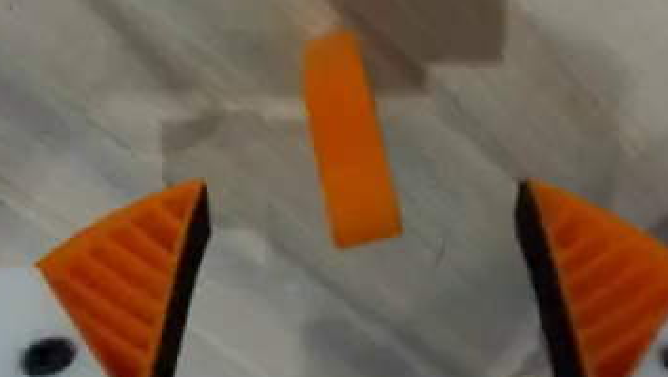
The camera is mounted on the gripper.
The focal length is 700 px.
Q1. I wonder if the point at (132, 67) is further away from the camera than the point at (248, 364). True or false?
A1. false

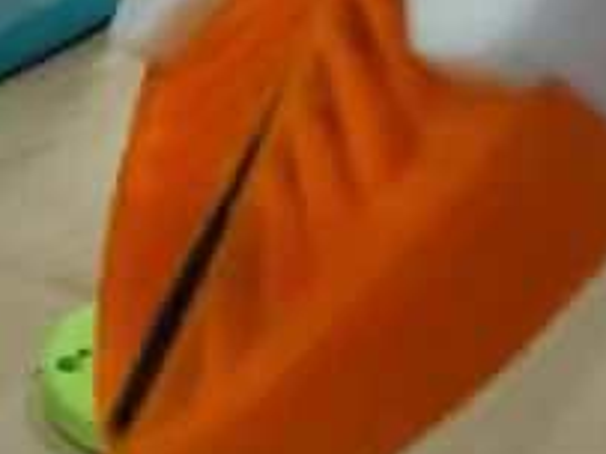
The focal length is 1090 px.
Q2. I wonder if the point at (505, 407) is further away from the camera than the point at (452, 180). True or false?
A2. true

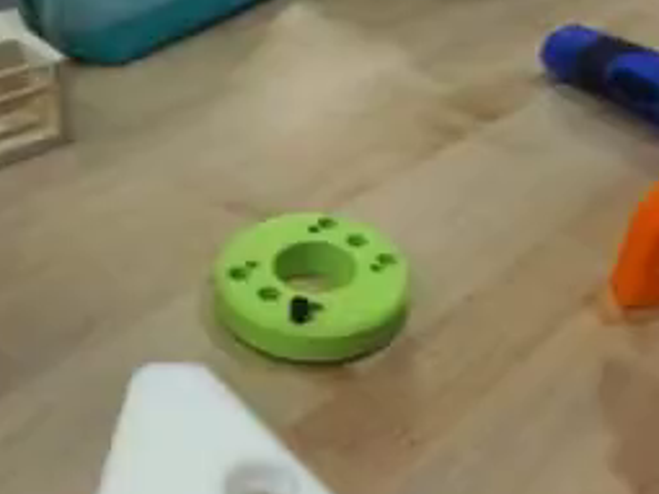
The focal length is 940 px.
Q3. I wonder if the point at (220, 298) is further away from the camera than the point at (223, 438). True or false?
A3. true

